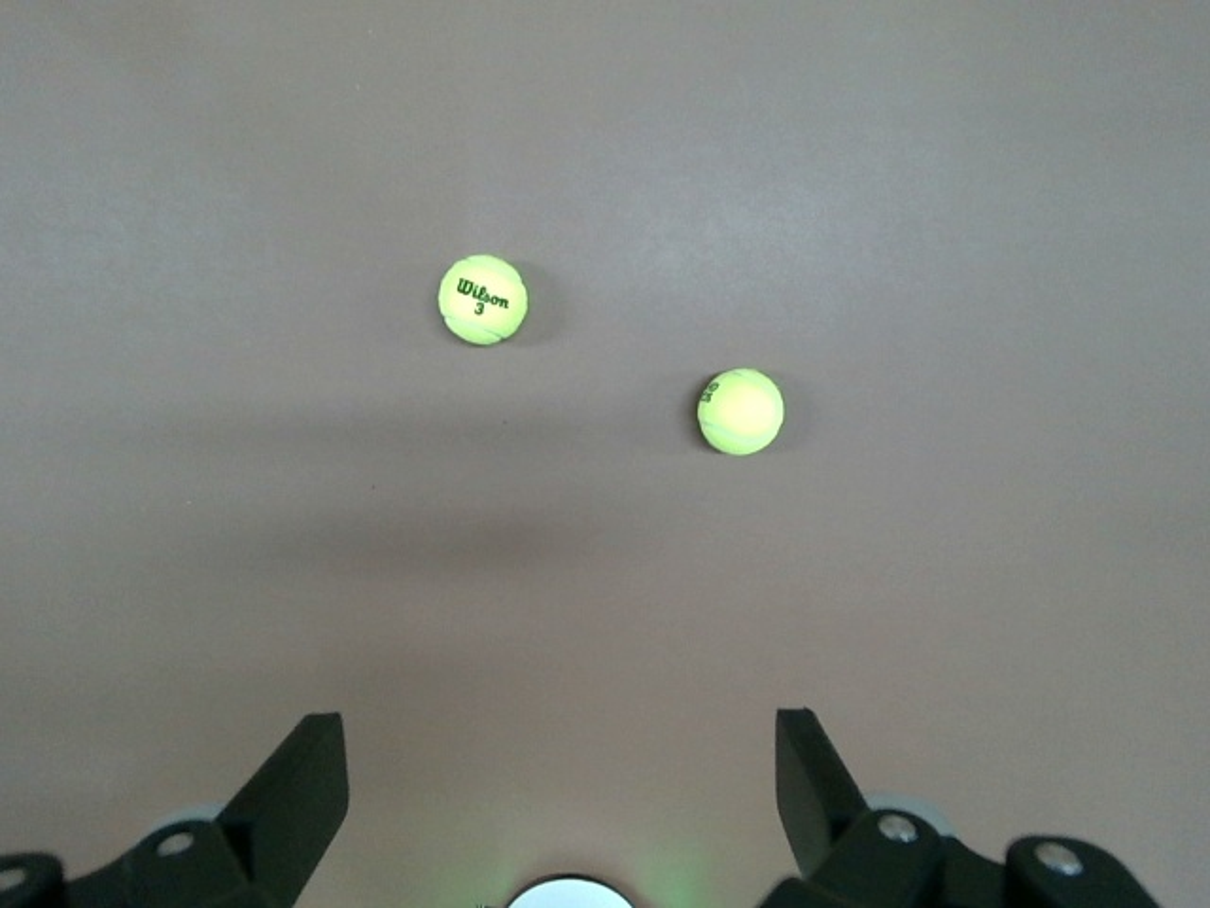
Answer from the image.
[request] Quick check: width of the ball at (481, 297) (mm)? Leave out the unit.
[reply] 66
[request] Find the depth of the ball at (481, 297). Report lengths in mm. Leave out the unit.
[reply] 549
